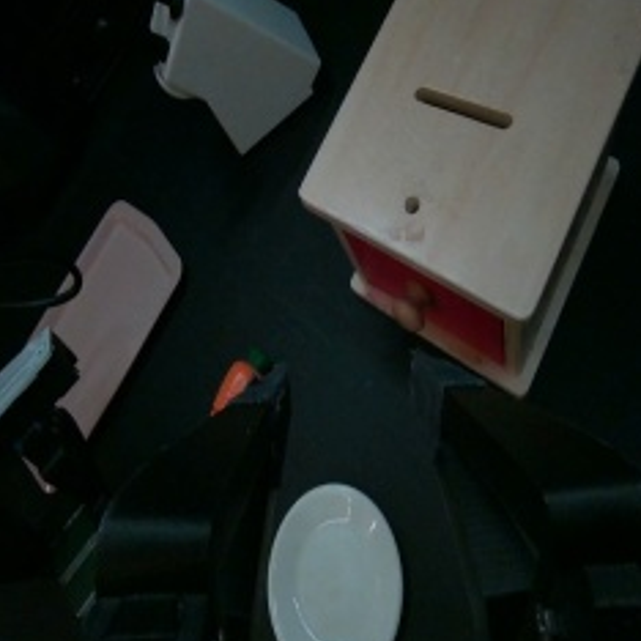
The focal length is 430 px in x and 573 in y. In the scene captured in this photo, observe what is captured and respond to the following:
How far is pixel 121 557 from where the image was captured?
0.234 ft

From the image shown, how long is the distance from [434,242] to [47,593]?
44.4 centimetres

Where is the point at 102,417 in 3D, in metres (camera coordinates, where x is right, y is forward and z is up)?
(-0.227, 0.451, -0.076)

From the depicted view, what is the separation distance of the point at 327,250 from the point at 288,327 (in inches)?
2.50

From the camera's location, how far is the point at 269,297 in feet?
1.339

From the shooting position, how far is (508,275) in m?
0.200

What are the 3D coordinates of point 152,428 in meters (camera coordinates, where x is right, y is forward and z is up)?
(-0.163, 0.419, -0.079)

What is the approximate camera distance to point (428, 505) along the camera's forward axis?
0.296 metres

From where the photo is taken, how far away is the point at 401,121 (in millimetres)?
250

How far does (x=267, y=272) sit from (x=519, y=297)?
0.266 meters

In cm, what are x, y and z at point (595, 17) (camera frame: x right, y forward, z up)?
(14.3, 21.8, 11.8)

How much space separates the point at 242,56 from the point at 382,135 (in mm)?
204

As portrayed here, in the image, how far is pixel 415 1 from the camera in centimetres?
27.2

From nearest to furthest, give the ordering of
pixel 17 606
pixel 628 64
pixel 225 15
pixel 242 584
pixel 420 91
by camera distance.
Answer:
pixel 242 584 < pixel 628 64 < pixel 420 91 < pixel 225 15 < pixel 17 606

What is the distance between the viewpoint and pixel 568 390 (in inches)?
11.15

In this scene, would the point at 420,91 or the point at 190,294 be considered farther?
the point at 190,294

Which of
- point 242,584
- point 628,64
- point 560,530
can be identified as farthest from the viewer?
point 628,64

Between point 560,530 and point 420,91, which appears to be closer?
point 560,530

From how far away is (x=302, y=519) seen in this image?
12.57 inches

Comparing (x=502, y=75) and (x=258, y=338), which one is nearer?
(x=502, y=75)

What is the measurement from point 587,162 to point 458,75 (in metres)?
0.081

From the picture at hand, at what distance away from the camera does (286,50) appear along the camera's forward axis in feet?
1.343

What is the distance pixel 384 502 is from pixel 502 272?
16.3cm
